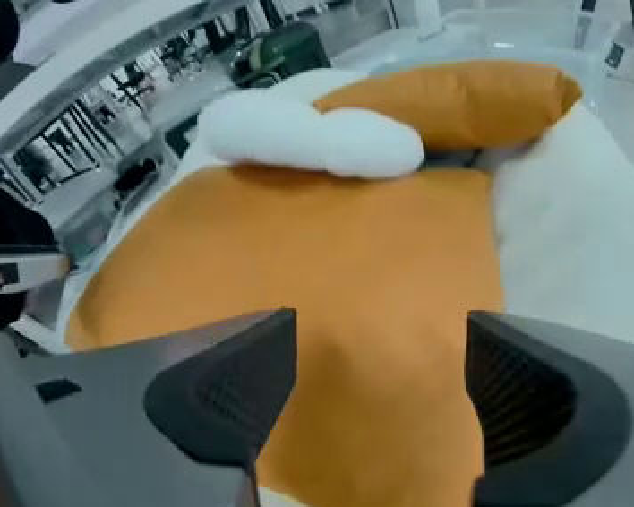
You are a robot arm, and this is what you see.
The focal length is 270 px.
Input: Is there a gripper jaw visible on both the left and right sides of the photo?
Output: Yes, on both sides.
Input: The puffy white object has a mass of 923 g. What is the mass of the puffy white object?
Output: 923 g
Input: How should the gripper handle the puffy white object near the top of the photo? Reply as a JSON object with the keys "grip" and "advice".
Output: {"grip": "gentle", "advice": "Close the jaws slowly around it and lift without dragging the items beneath."}
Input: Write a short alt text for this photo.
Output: Robot gripper facing soft cushions
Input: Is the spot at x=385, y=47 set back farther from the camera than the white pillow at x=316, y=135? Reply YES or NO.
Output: YES
